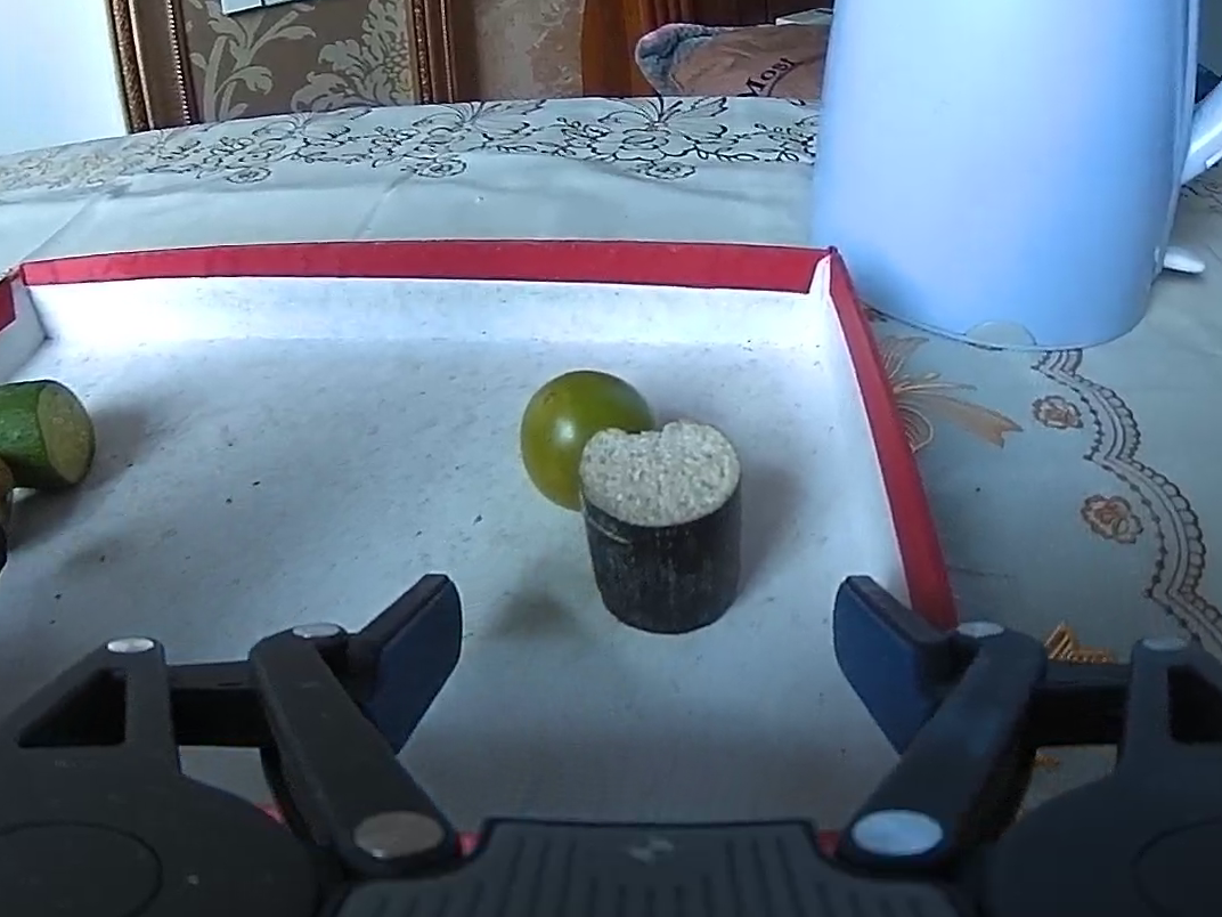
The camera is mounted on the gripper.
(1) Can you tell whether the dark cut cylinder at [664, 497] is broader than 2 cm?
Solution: Yes
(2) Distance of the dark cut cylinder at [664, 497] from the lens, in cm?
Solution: That's 16.6 cm.
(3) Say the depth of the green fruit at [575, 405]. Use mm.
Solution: Somewhere near 192 mm.
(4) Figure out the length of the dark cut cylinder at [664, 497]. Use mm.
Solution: I make the dark cut cylinder at [664, 497] about 43 mm.
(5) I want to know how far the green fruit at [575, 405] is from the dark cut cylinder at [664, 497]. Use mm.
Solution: Estimated: 37 mm.
